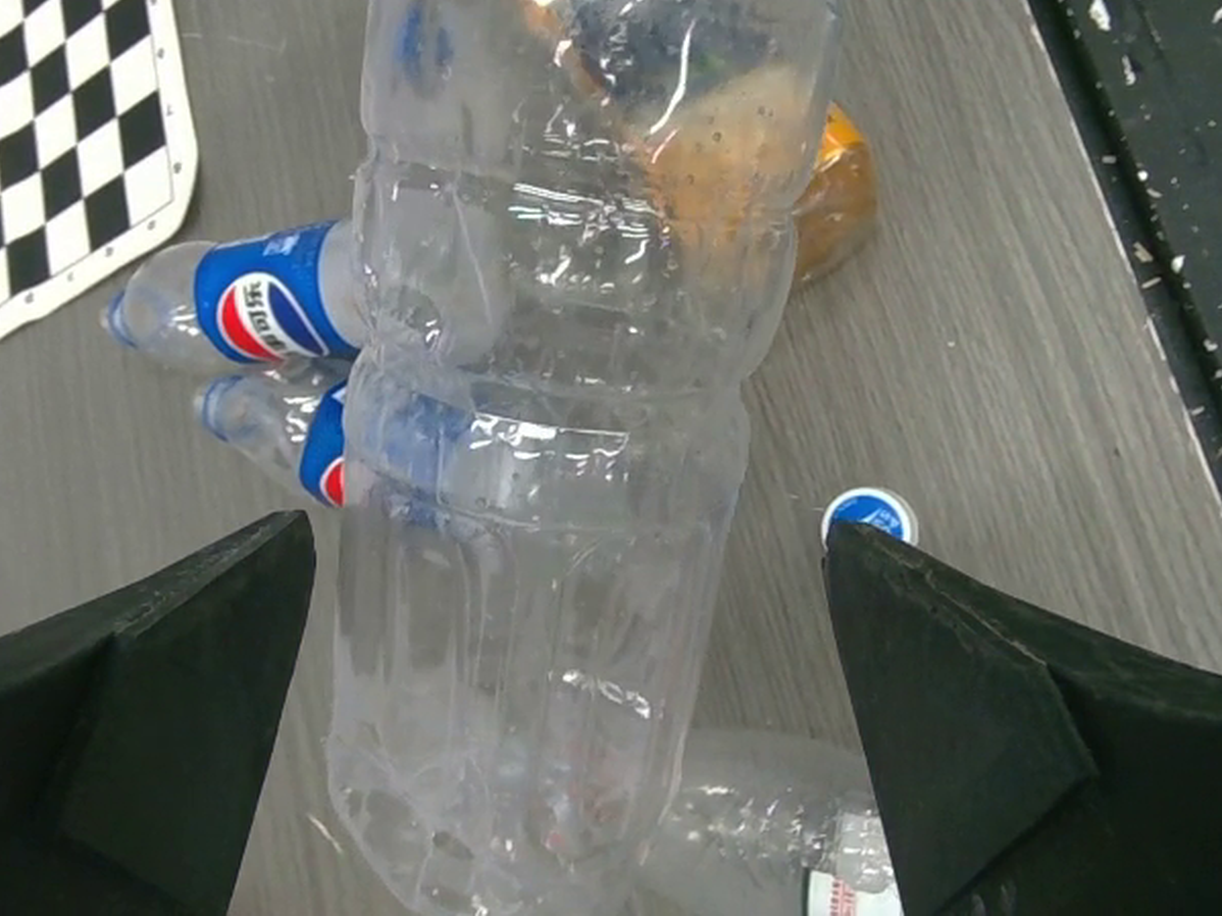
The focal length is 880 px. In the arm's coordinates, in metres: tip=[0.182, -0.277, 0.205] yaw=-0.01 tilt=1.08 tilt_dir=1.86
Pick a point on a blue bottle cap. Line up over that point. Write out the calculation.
Blue bottle cap: at (878, 502)
Spot straight below the gripper: (829, 542)
Offset right in the image ≈ 0.019 m
Offset up in the image ≈ 0.013 m
Image right, in the arm's axes = (cos(yaw), sin(yaw)) = (cos(-0.01), sin(-0.01)) = (1.000, -0.010)
Image up, in the arm's axes = (-sin(yaw), cos(yaw)) = (0.010, 1.000)
Move = offset right * image right + offset up * image up = 0.019 * (1.000, -0.010) + 0.013 * (0.010, 1.000) = (0.019, 0.013) m
Target = tip + move = (0.182, -0.277) + (0.019, 0.013) = (0.201, -0.264) m
Distance to move = sqrt(0.019^2 + 0.013^2) = 0.023 m
Lined up before moving (within 0.02 m)? 0.023 >= 0.02, so no
